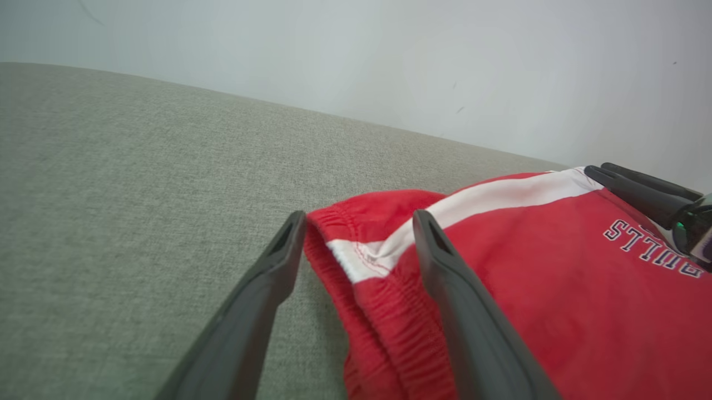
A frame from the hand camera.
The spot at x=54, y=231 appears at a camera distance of 10.7 centimeters.
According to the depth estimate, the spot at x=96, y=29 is 33.2 centimeters from the camera.
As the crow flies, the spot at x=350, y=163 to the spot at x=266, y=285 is 14.5 centimeters.
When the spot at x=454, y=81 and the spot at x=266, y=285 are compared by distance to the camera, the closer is the spot at x=266, y=285.
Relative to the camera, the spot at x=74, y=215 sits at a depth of 11.4 centimeters.
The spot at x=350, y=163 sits 20.8 centimeters from the camera.
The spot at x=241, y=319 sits 6.4 centimeters from the camera.
